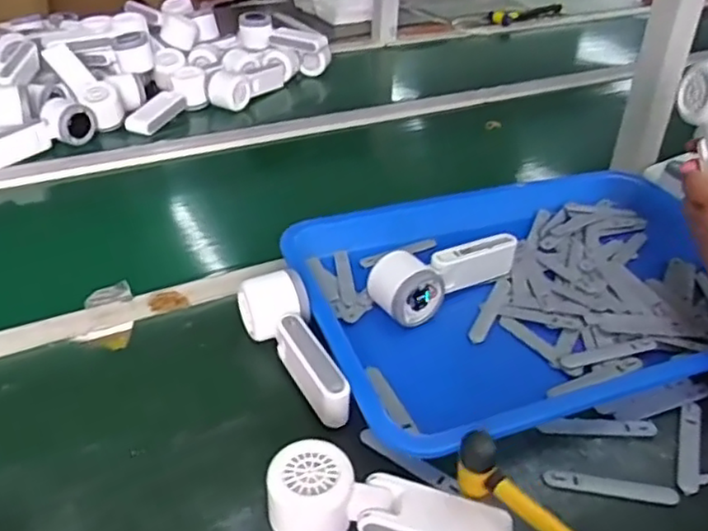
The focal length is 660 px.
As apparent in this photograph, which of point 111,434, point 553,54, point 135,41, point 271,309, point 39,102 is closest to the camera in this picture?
point 111,434

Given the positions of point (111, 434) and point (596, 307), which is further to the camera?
point (596, 307)

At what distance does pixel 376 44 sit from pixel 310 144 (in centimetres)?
39.8

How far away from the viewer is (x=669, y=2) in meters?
0.767

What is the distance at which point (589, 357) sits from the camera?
23.67 inches

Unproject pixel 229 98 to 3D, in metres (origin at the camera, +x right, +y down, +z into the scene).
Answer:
(-0.202, -0.271, 1.069)

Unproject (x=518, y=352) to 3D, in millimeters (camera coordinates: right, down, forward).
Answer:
(153, 81, 614)

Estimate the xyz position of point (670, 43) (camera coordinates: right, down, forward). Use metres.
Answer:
(0.373, -0.262, 0.783)

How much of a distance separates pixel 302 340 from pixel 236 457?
10.7 centimetres

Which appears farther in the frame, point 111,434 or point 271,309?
point 271,309

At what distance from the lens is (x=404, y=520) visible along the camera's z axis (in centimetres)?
43.5

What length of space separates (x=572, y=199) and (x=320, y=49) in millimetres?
600

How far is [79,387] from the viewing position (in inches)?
22.01

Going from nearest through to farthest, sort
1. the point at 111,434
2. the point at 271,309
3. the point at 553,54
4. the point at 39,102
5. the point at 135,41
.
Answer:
the point at 111,434 < the point at 271,309 < the point at 39,102 < the point at 135,41 < the point at 553,54

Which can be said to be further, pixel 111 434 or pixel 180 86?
pixel 180 86

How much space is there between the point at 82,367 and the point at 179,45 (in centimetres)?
76.3

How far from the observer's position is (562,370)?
590 millimetres

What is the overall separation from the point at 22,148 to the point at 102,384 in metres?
0.500

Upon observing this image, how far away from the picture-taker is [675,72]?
30.99 inches

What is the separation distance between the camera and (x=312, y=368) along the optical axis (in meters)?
0.533

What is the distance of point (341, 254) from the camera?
71.7 centimetres

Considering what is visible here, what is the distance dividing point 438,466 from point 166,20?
3.204 feet

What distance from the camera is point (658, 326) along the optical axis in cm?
62.8
